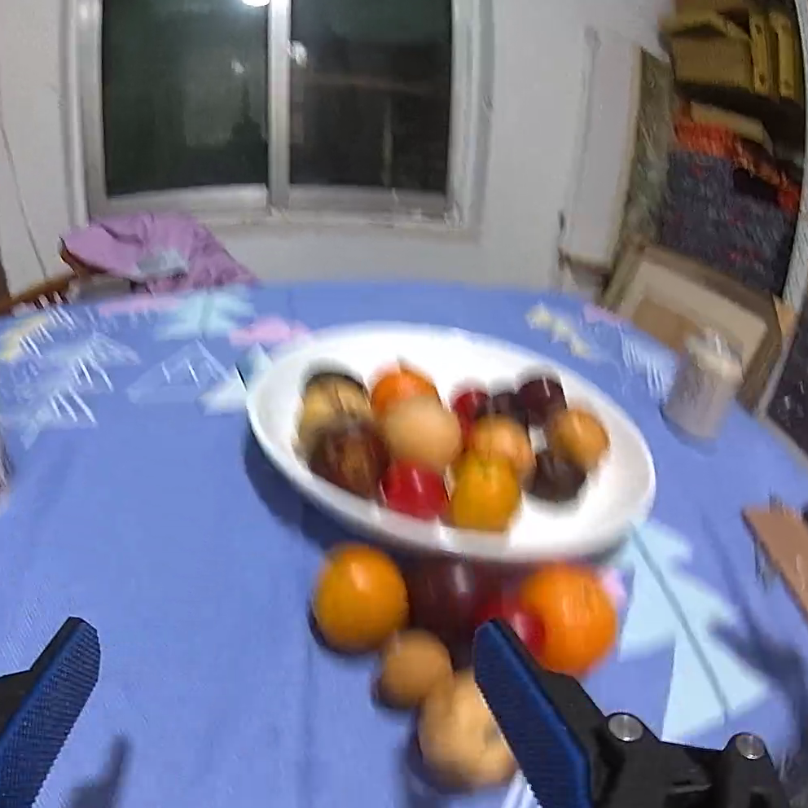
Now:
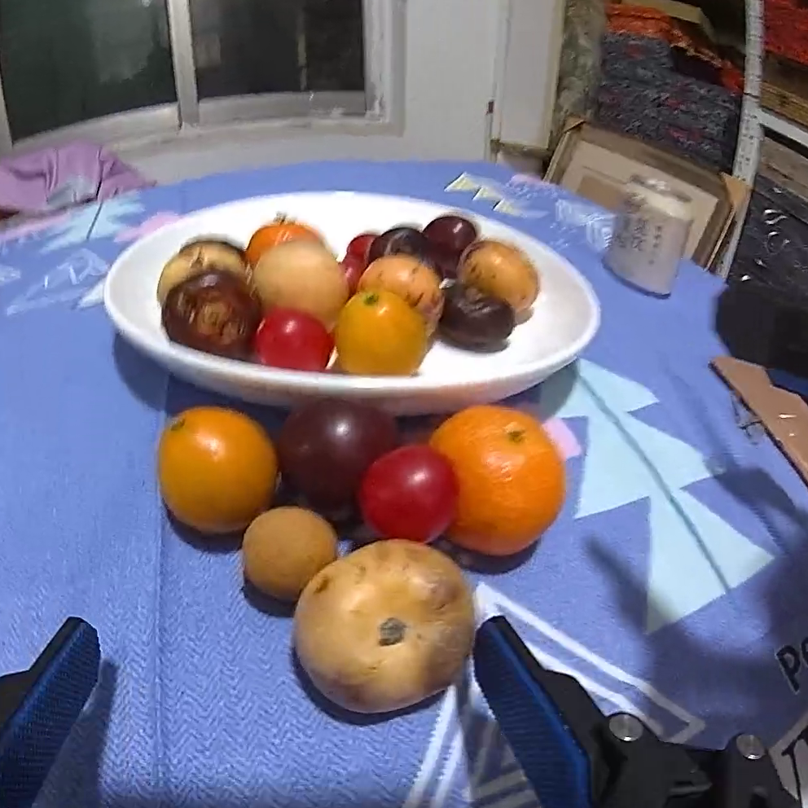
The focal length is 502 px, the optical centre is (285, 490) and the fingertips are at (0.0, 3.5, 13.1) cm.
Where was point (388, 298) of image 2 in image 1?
[497, 466]
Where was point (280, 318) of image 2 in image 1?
[406, 468]
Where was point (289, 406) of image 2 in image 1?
[412, 549]
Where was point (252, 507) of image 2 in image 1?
[386, 632]
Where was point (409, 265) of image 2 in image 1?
[509, 430]
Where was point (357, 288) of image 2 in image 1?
[468, 447]
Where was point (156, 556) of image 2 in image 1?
[302, 662]
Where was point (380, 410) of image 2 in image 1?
[487, 564]
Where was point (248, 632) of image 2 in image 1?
[379, 726]
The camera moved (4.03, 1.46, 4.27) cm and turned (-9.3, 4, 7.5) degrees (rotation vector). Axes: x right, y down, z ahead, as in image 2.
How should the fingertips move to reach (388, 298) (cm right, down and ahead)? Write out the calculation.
Same point in image 1: (497, 466)
Lens distortion: too large to triangulate
Depth by eye ≈ 17.8 cm
Right of the camera ≈ 3.9 cm
Down from the camera ≈ -7.3 cm
Offset = (right, down, depth) - fingertips = (3.9, -7.3, 17.8) - (0.0, 3.5, 13.1) = (3.9, -10.8, 4.7) cm
Between the fingers? no
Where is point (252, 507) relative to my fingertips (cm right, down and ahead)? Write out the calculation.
Same point in image 1: (386, 632)
Lens distortion: small
Without the rotation = (386, 632) rotated by (9.3, -4, -7.5) degrees = (359, 535)
Parallax in x = 359 - 252 = 107 px
Pixels from centre = 359 - 285 = 74 px
Depth = (focal length · move right - pixels from centre · move ahead) / parallax = (502 · 4.03 - 74 · 4.27) / 107 = (2023.06 - 315.98) / 107 = 1707.08 / 107 = 16.0 cm
Right of the camera = (x - centre x) · depth / focal length = (252 - 285) · 16.0 / 502 = -1.1 cm
Down from the camera = (y - centre y) · depth / focal length = (507 - 490) · 16.0 / 502 = 0.5 cm
Offset = (right, down, depth) - fingertips = (-1.1, 0.5, 16.0) - (0.0, 3.5, 13.1) = (-1.1, -3.0, 2.9) cm
Between the fingers? no
